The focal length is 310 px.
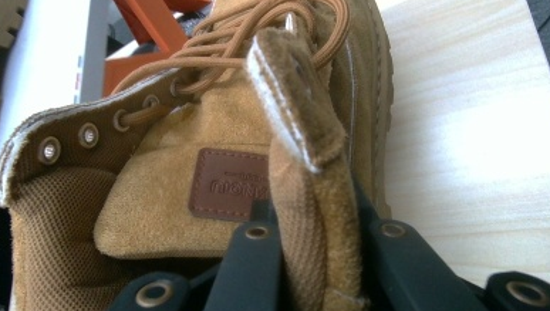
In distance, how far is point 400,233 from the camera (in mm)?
73

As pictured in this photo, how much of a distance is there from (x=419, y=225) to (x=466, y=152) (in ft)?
0.202

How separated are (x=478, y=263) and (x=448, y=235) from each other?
0.024 metres

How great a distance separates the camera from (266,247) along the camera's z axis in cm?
6.8

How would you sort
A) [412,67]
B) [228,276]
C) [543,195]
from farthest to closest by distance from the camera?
[412,67] > [543,195] > [228,276]

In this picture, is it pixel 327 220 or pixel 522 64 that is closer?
pixel 327 220

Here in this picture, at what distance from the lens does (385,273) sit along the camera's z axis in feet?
0.206

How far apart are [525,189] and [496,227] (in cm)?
3.0

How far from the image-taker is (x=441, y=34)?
0.241 meters

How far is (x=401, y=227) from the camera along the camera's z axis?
0.248ft

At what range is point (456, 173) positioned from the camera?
0.218 meters

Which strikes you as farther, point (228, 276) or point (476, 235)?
point (476, 235)

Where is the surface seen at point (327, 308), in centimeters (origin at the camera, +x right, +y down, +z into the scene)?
(1.1, 3.3, 6.5)

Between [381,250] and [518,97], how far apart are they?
0.209 m

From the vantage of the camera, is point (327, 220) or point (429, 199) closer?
point (327, 220)

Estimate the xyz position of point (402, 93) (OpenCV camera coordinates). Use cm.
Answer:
(10.3, -5.0, 24.8)

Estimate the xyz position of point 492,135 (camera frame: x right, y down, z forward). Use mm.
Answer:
(150, -14, 211)

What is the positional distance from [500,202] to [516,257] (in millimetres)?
35

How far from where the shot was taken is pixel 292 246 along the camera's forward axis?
0.067m

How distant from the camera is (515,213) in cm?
19.7

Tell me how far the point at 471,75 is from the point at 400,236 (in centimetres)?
20.6

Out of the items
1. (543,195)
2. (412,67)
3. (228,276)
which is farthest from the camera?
(412,67)

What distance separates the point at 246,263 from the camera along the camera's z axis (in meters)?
0.063
